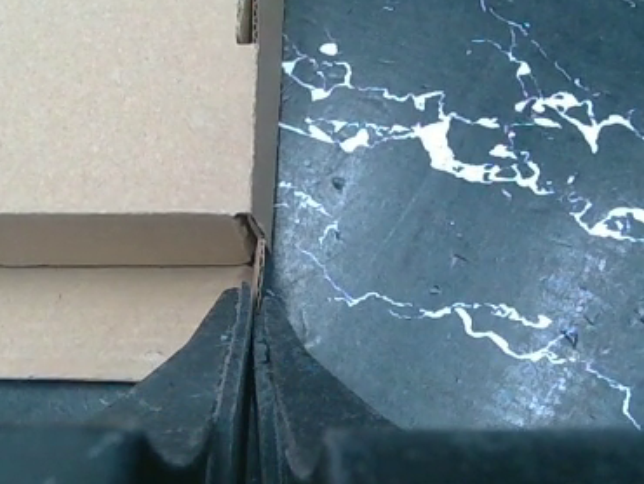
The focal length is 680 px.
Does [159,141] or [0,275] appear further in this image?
[0,275]

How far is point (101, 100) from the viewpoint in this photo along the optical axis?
14.8 centimetres

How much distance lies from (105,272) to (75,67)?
50 mm

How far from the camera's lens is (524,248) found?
0.561 feet

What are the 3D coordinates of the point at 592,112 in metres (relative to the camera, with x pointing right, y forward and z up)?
(0.069, 0.181, 0.033)

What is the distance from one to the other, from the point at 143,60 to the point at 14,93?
0.031 m

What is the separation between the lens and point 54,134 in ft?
0.477

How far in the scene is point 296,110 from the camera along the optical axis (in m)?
0.183

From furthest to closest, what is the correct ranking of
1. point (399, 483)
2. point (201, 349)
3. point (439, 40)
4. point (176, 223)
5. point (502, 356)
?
point (439, 40) → point (502, 356) → point (176, 223) → point (201, 349) → point (399, 483)

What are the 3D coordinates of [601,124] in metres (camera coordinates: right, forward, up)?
(0.071, 0.180, 0.030)

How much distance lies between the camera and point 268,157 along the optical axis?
6.47 inches

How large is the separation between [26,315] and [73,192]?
42 mm

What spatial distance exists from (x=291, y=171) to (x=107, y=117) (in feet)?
0.168

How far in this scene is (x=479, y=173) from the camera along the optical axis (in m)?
0.177

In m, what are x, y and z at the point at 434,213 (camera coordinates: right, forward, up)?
(0.028, 0.174, 0.007)

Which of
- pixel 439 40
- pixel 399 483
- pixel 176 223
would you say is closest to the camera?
pixel 399 483

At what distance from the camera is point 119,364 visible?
6.35 inches

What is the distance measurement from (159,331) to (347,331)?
1.78 inches

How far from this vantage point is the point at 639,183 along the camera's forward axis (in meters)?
0.175

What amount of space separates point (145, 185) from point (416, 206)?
0.228ft

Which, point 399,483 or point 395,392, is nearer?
point 399,483

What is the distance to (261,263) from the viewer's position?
0.165 metres

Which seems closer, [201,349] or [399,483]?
[399,483]
